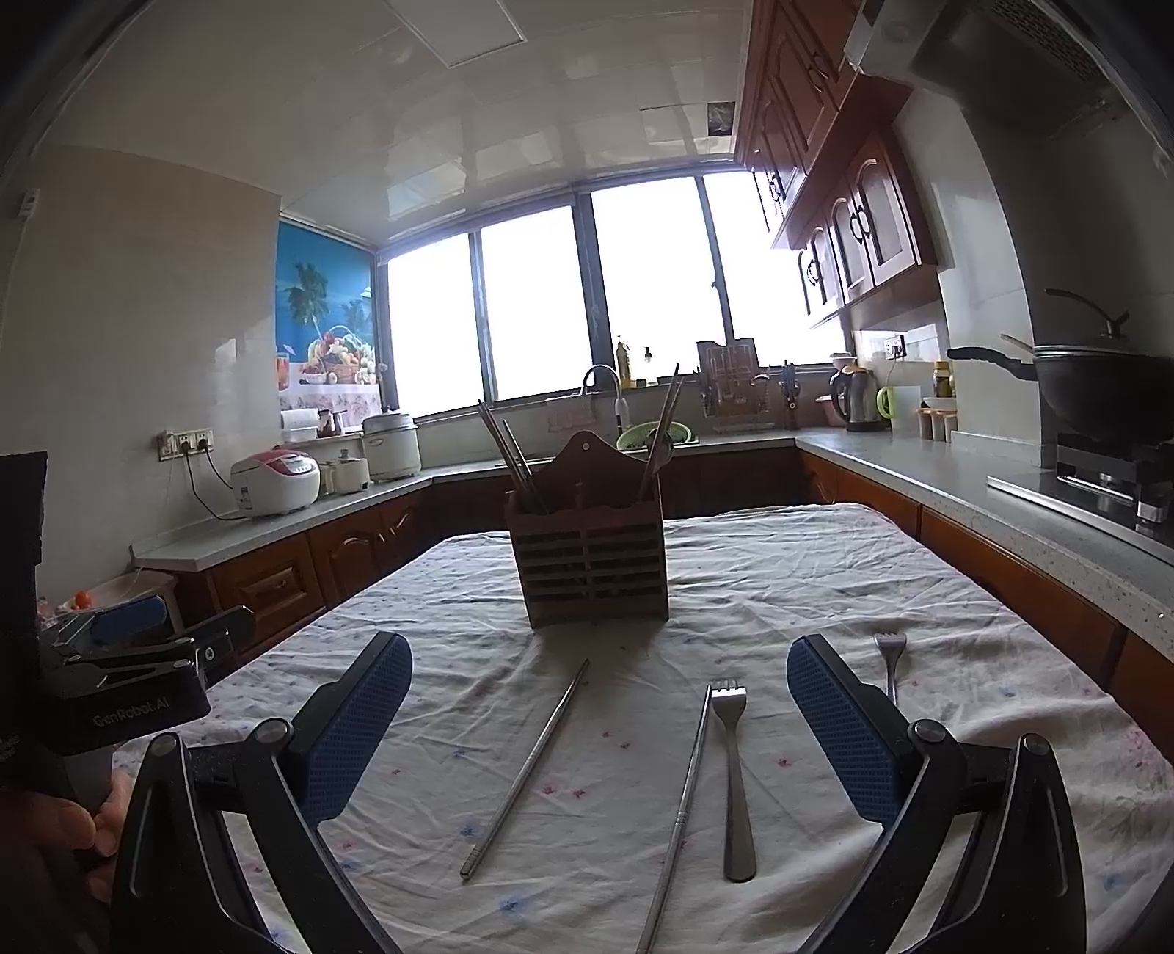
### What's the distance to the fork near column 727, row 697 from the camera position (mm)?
267 mm

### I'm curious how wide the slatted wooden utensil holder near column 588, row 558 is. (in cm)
14.5 cm

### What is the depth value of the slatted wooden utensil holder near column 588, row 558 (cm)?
42.6 cm

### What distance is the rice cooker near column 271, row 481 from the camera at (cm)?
117.6 cm

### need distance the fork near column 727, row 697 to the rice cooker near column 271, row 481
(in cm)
146.2 cm

